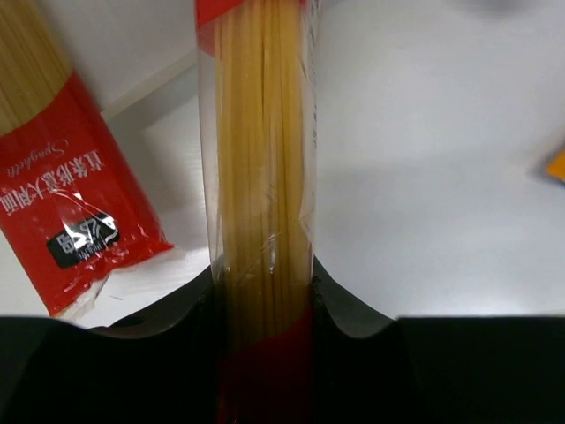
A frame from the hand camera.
<question>How far back from the lens is pixel (414, 172)? Answer in a sentence.</question>
<answer>As far as I can tell, pixel (414, 172) is 0.292m from the camera.</answer>
<question>Estimate the distance that separates pixel (101, 246) and pixel (130, 75). Tell me briefly.</question>
<answer>Taking depth into account, pixel (101, 246) and pixel (130, 75) are 0.110m apart.</answer>
<question>Which object lies further away from the lens, pixel (318, 190) or pixel (101, 246)? Tell me briefly.</question>
<answer>For pixel (318, 190) versus pixel (101, 246), the deeper object is pixel (318, 190).</answer>
<question>Tell me the distance from the viewpoint to pixel (355, 248). Tell me briefly.</question>
<answer>The range from the camera to pixel (355, 248) is 0.294m.</answer>
<question>Assess if pixel (265, 124) is at a larger distance from the camera than pixel (130, 75).</question>
<answer>nope</answer>
<question>What's the camera depth reading for pixel (448, 168)? Tell me briefly.</question>
<answer>Looking through the camera, pixel (448, 168) is about 0.292m away.</answer>
<question>Find the distance between pixel (265, 124) and pixel (414, 172). Tell me briefly.</question>
<answer>Pixel (265, 124) and pixel (414, 172) are 0.225m apart.</answer>
